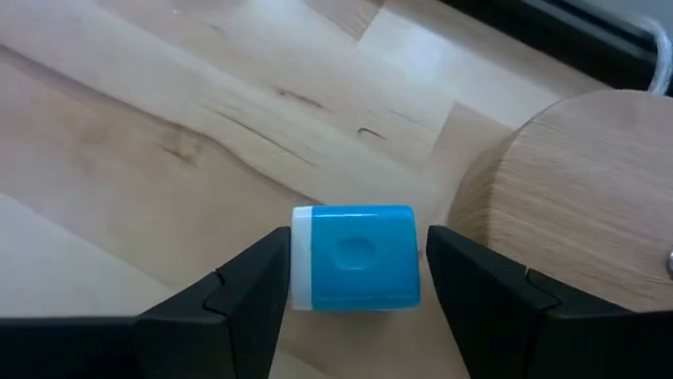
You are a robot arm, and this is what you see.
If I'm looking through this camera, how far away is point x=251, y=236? about 5.2 inches
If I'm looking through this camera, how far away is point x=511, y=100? about 6.4 inches
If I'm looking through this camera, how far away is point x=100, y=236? about 4.9 inches
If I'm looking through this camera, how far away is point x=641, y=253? about 4.4 inches
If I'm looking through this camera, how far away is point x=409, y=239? about 4.0 inches
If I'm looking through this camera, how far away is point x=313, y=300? about 3.9 inches
